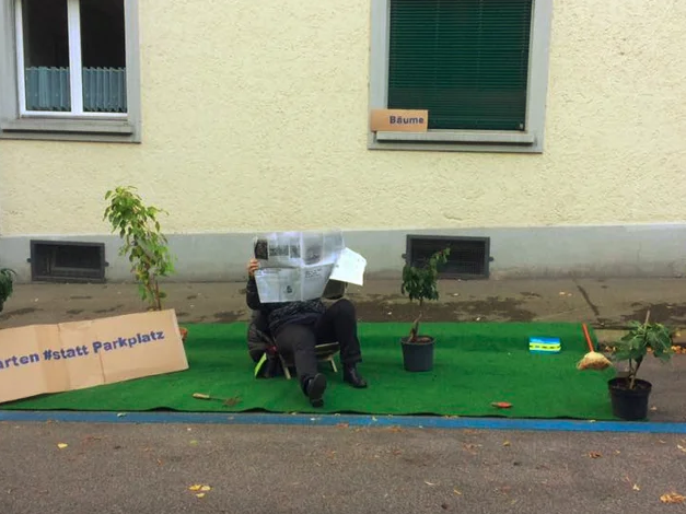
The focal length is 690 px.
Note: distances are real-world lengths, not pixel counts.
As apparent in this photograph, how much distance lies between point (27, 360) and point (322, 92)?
4.47 metres

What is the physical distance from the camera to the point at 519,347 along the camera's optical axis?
19.5 feet

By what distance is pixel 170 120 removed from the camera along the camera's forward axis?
8341mm

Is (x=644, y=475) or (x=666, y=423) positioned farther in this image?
(x=666, y=423)

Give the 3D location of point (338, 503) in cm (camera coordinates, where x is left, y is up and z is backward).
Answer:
(2, -123, -344)

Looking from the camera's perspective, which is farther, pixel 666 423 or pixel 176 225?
pixel 176 225

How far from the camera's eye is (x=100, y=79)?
8683 millimetres

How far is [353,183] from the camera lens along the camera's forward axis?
322 inches

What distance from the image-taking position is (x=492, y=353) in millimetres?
5859

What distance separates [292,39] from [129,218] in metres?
3.43

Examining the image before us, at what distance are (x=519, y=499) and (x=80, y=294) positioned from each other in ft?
20.4

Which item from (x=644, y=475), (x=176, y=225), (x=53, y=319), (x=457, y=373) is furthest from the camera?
(x=176, y=225)

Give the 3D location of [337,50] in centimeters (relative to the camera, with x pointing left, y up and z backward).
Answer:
(6, 241, -798)

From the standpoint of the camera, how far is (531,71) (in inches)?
307

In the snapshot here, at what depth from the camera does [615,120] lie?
7715mm

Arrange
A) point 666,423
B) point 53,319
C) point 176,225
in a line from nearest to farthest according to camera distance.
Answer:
1. point 666,423
2. point 53,319
3. point 176,225

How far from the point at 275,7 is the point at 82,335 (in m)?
4.54

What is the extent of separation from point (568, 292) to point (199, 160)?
15.0ft

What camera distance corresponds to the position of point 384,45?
26.0 ft

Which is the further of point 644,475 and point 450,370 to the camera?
point 450,370

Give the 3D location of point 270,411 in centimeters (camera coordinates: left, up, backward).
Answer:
(50, -107, -476)

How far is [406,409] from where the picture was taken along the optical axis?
4688 millimetres

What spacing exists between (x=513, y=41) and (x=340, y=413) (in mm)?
5209
